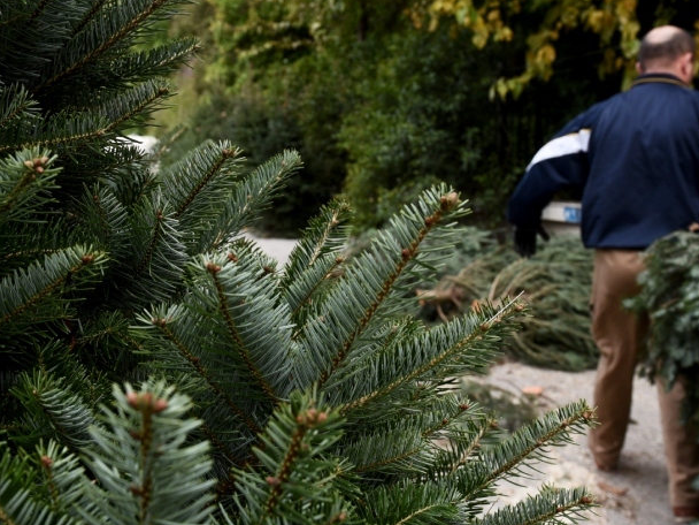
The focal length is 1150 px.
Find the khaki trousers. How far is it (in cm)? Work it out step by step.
Pixel: (621, 379)
Edges: (597, 250), (671, 506)
Size in pixels = √((671 - 597)² + (506 - 250)²) = 266 px
Physical size ≈ 94.2 cm
Depth = focal length · physical size / size in pixels = 1150 · 94.2 / 266 = 407.3 cm
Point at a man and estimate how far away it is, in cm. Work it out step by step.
Pixel: (640, 204)
Edges: (665, 27), (677, 518)
Size in pixels = √((677 - 665)² + (518 - 27)²) = 491 px
Physical size ≈ 171.0 cm
Depth = focal length · physical size / size in pixels = 1150 · 171.0 / 491 = 400.5 cm
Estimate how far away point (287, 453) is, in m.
1.382
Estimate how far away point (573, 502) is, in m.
1.709
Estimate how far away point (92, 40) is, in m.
1.725
